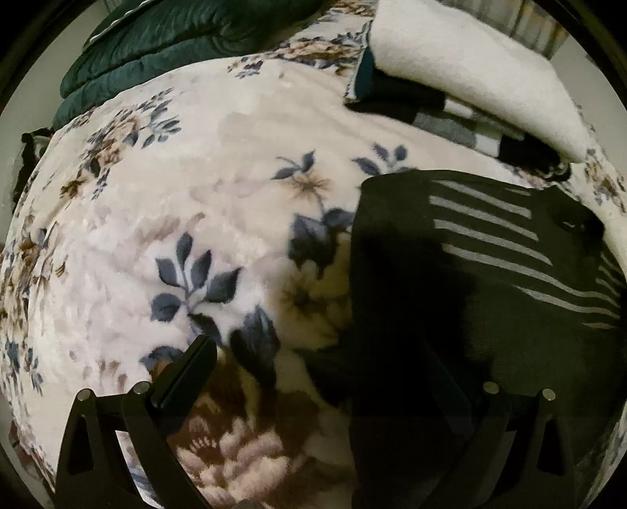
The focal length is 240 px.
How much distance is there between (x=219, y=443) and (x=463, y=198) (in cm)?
30.7

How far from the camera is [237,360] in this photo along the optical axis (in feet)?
0.540

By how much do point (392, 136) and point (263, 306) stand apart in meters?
0.233

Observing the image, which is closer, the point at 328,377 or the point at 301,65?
the point at 328,377

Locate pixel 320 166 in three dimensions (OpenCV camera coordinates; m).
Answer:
(0.002, -0.099, 0.226)

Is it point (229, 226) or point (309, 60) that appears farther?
point (309, 60)

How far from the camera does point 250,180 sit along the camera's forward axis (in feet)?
0.721

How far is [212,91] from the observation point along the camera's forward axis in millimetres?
276

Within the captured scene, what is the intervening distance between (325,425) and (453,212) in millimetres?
211

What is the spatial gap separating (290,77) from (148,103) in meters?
0.266

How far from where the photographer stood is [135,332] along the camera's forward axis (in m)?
0.165

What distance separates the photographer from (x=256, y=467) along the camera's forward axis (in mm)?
134

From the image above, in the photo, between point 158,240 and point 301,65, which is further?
point 301,65

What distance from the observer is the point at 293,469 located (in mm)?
136

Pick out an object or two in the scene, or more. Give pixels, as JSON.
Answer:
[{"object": "dark green quilt", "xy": [165, 43]}, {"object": "dark shirt", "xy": [489, 298]}]

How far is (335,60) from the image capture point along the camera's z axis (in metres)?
0.303

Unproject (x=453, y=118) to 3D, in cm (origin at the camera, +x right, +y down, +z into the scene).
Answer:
(17.0, -18.5, 22.7)

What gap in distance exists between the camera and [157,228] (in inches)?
7.88
